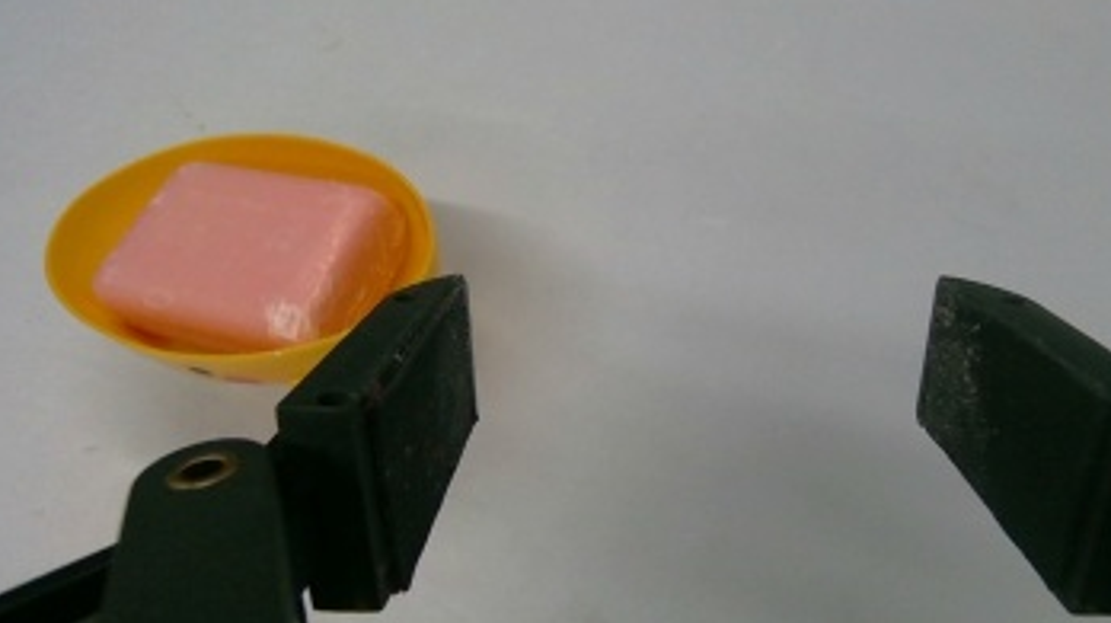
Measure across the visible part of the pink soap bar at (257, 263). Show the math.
Physical span ≈ 7.8 cm
Opposite edges: (119, 242), (387, 284)
Span in the image = √((387 - 119)² + (284 - 242)²) = 271 px
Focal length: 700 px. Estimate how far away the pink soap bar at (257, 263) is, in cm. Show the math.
Distance from the camera = focal length · physical span / span in the image = 700 · 7.8 / 271 = 20.1 cm
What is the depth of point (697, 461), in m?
0.197
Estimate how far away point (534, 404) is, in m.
0.214
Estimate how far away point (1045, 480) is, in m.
0.076
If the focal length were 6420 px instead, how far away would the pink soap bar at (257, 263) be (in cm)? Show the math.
Distance from the camera = focal length · physical span / span in the image = 6420 · 7.8 / 271 = 184.8 cm
